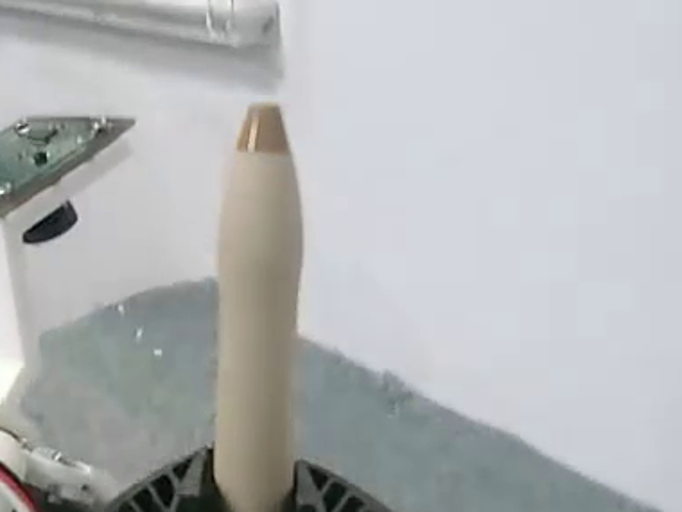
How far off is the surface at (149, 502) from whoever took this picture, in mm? Looks like 111 mm.
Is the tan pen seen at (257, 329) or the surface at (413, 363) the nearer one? The tan pen seen at (257, 329), it seems.
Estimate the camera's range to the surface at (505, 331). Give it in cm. I'd estimate 55.0 cm.
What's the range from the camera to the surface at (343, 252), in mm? The camera is 638 mm from the surface at (343, 252).
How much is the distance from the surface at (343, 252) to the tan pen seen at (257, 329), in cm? It comes to 52.6 cm.
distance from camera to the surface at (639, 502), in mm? It's about 505 mm away.
